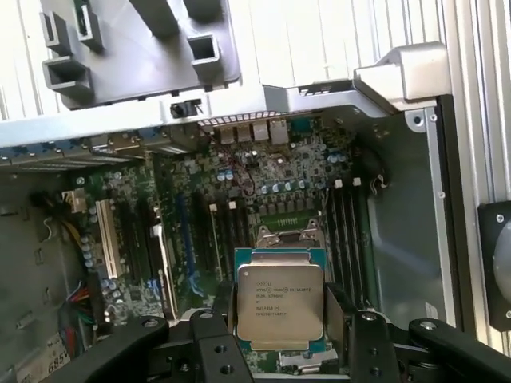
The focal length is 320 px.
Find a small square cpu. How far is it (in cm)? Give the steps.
Pixel: (279, 279)
Opposite edges: (278, 349), (280, 248)
Apparent span = sqrt((280 - 278)^2 + (349 - 248)^2) = 101 px
Physical span ≈ 4.9 cm
Depth = focal length * physical span / apparent span = 320 * 4.9 / 101 = 15.5 cm
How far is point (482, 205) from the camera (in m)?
0.373
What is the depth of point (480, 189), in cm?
37.5
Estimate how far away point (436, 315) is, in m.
0.241
